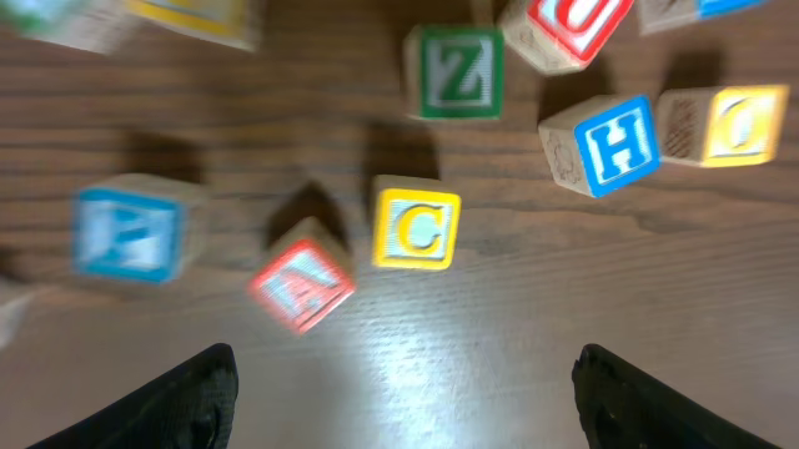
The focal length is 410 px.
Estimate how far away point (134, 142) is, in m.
0.157
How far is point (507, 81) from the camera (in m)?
0.170
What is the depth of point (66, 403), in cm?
18.1
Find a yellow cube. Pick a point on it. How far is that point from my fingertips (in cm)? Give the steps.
Where the fingertips would meet: pixel (398, 368), depth ≈ 9.5 cm
Yellow cube: pixel (719, 124), depth ≈ 15.6 cm
Forward = object depth - fingertip depth = 15.6 - 9.5 = 6.1 cm
Right of the fingertips ≈ 12.4 cm
Down from the fingertips ≈ -7.3 cm
Distance = √(forward² + right² + down²) = √(6.1² + 12.4² + (-7.3)²) = 15.6 cm
